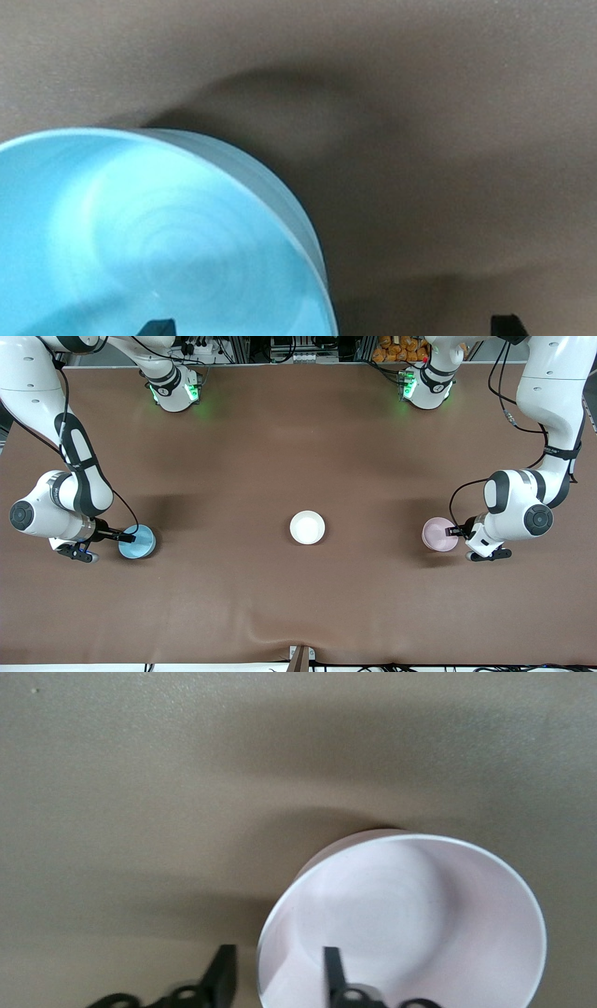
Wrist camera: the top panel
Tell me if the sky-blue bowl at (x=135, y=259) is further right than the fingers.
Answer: No.
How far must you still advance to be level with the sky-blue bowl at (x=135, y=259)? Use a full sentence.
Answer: Counting only the direction the gripper points, the sky-blue bowl at (x=135, y=259) is ahead of the jaw tips by 22 mm.
